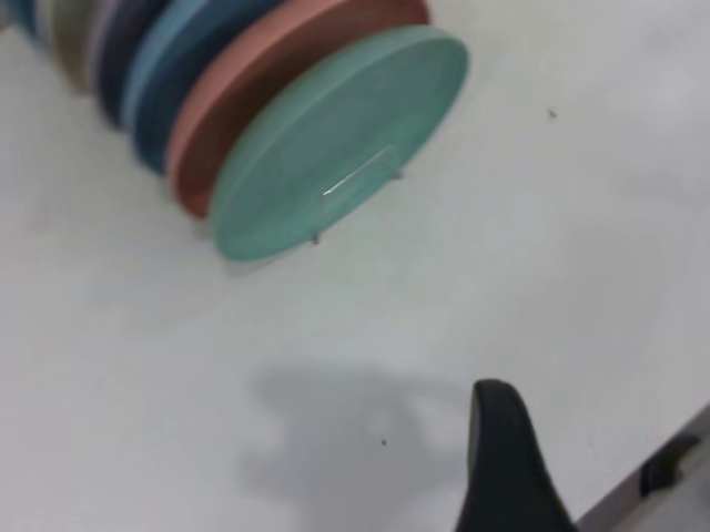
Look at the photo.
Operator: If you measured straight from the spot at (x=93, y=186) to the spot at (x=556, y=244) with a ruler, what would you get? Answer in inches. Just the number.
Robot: 14.3
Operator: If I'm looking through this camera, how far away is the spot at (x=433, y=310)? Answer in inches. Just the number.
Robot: 20.6
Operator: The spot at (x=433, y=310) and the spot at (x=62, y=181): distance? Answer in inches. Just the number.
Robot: 12.0
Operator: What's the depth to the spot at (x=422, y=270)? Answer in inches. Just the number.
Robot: 20.8
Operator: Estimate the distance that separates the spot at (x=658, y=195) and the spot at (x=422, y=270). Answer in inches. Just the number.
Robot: 7.7
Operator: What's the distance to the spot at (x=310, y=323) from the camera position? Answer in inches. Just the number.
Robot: 20.5
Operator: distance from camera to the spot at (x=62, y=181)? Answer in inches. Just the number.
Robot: 21.0
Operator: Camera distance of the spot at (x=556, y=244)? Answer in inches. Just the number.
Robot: 20.9
